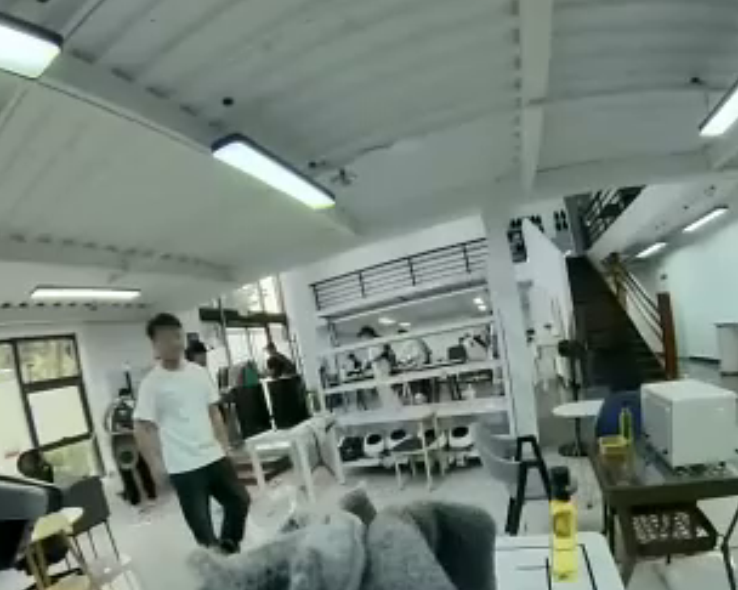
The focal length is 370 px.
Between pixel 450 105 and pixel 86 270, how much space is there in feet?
12.68

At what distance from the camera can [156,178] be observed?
9.054 feet

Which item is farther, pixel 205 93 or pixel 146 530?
pixel 146 530

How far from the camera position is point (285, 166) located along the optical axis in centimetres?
252.1

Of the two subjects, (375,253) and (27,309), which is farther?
(375,253)

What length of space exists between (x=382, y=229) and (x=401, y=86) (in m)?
2.20

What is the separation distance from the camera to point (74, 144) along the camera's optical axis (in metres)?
2.05

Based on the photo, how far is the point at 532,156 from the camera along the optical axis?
130.30 inches

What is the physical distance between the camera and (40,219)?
2.56 m

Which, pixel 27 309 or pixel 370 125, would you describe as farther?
pixel 27 309

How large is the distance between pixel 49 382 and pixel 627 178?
7654 mm

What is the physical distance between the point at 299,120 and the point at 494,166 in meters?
2.15

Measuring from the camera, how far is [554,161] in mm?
3800

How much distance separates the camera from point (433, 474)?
10.999ft

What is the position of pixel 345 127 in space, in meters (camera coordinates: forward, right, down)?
(2.862, -0.168, -1.287)

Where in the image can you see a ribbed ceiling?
[377,6]

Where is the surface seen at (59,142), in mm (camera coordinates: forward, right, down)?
(1969, -1895, -1104)

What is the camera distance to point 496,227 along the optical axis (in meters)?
4.07
